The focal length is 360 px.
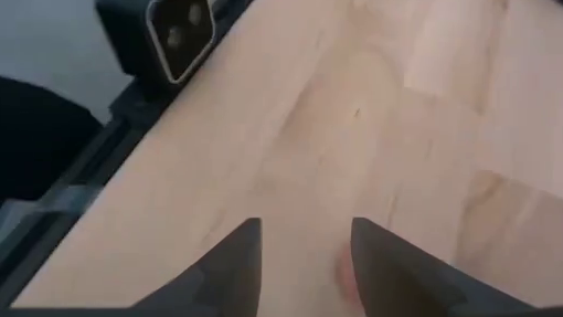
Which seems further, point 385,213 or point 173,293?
point 385,213

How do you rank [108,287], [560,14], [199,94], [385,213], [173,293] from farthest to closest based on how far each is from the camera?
[560,14]
[199,94]
[385,213]
[108,287]
[173,293]

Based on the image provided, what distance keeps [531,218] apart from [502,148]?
1.48 inches

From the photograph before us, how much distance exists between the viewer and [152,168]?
163 millimetres

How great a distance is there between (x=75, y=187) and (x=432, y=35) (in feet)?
0.704

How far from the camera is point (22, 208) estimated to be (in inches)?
5.98

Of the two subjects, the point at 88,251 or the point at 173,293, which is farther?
the point at 88,251

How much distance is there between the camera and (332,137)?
0.581 feet

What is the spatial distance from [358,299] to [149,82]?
0.429 ft

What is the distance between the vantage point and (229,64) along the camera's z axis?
200 millimetres

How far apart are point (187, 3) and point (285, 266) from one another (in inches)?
4.73

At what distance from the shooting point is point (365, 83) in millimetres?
198

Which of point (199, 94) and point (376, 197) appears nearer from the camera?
point (376, 197)

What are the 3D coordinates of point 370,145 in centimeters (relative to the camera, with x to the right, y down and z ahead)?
(4.4, -0.6, 17.6)

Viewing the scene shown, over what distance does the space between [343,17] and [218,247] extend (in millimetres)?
190

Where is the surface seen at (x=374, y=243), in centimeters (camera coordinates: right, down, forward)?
(2.2, 2.0, 8.5)

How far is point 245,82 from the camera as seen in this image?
0.194m

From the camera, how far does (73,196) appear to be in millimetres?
153

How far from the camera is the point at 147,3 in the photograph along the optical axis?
0.138 metres

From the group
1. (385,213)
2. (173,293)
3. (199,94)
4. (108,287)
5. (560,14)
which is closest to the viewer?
(173,293)

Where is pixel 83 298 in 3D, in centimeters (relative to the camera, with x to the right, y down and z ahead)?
(-7.5, 5.3, 13.2)

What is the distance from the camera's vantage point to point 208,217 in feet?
0.499

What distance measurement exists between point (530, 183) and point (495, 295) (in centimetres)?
13.6
